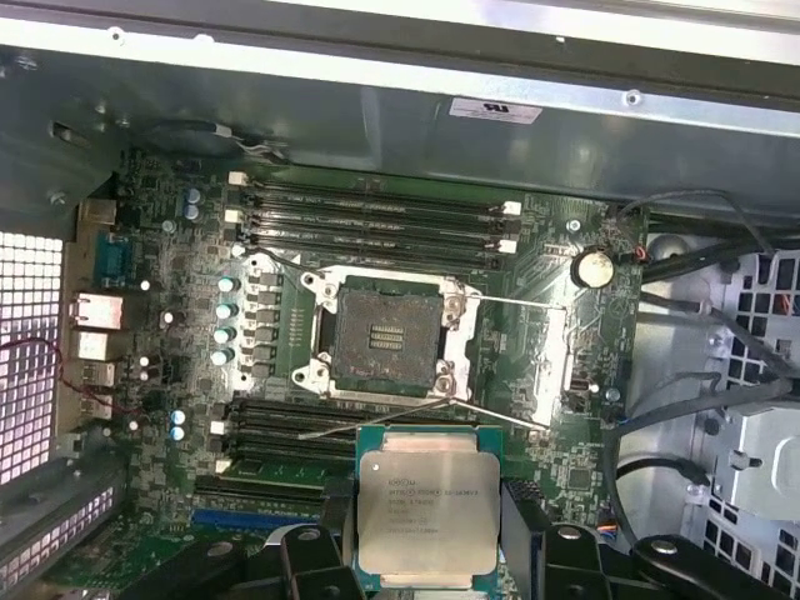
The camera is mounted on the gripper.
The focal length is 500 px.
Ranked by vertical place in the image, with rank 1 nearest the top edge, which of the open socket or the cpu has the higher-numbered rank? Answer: the cpu
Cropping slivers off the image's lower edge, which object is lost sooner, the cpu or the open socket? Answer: the cpu
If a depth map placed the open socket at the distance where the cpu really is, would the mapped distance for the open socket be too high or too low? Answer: too low
